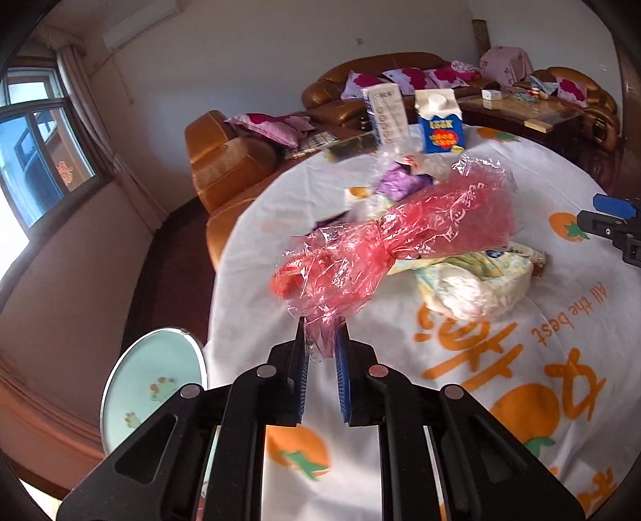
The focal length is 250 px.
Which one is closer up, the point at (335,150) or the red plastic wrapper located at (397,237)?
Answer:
the red plastic wrapper located at (397,237)
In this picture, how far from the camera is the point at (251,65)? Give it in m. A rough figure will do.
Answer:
1.88 meters
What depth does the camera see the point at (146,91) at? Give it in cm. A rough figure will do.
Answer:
156 centimeters
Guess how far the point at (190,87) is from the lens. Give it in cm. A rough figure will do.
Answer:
177 centimeters
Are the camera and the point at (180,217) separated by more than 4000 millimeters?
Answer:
no
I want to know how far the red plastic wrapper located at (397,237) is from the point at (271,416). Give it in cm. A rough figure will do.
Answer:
9 centimeters
